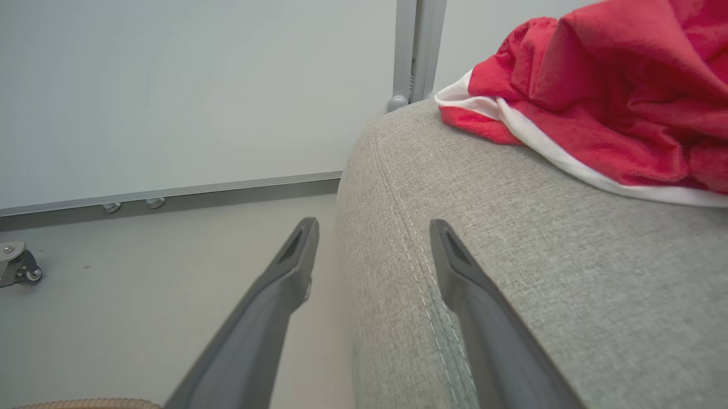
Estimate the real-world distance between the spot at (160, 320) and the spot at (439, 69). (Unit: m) The vector from the spot at (160, 320) to the spot at (439, 69) has a length of 0.685 m.
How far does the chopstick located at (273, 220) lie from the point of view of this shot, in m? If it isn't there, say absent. absent
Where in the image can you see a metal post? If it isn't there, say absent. (429, 53)
